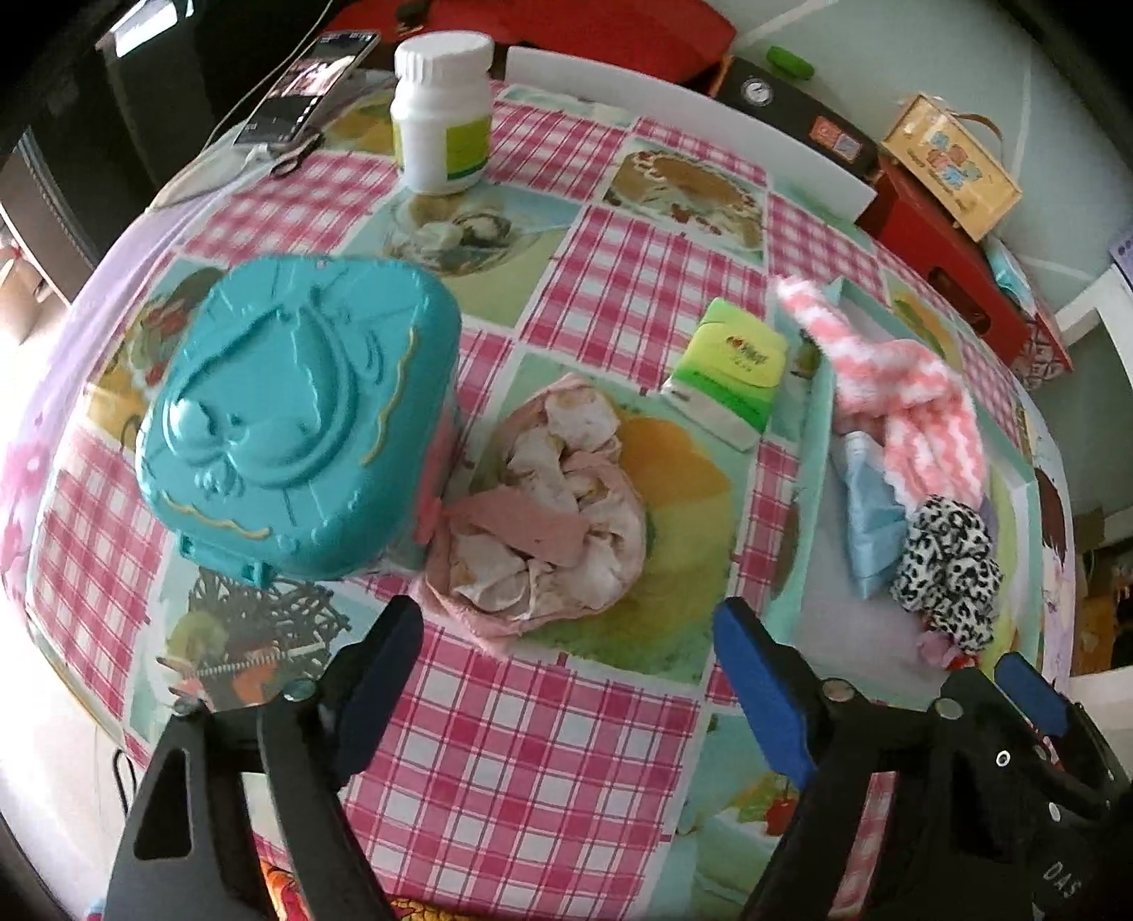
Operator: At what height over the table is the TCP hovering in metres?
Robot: 0.030 meters.
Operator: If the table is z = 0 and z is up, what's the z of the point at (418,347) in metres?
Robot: 0.085 meters.
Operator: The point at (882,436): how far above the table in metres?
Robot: 0.023 meters.
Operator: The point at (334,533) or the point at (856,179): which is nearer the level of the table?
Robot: The point at (856,179).
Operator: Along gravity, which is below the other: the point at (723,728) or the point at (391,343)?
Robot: The point at (723,728).
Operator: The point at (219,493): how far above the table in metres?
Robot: 0.085 meters.
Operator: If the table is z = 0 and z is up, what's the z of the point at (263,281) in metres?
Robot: 0.087 meters.
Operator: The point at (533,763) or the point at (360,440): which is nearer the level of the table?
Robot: The point at (533,763).
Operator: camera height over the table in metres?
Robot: 0.163 meters.
